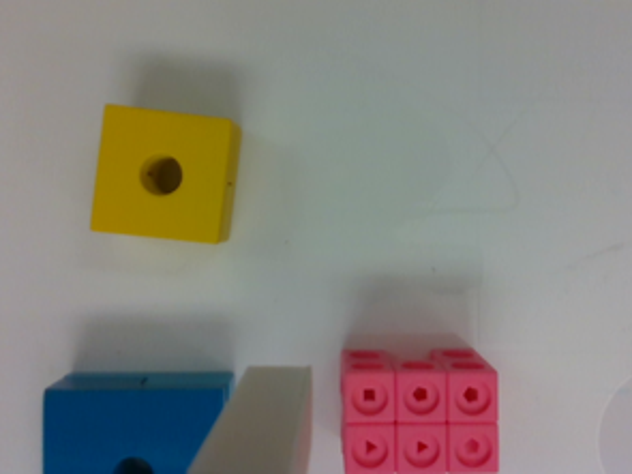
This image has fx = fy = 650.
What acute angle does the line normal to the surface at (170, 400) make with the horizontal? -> 88 deg
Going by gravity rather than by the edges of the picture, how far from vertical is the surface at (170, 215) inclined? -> 90 deg
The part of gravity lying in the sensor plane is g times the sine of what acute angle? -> 2 deg
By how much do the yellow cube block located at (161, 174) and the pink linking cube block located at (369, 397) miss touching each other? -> 7cm
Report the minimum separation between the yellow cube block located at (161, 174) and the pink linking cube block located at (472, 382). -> 10cm
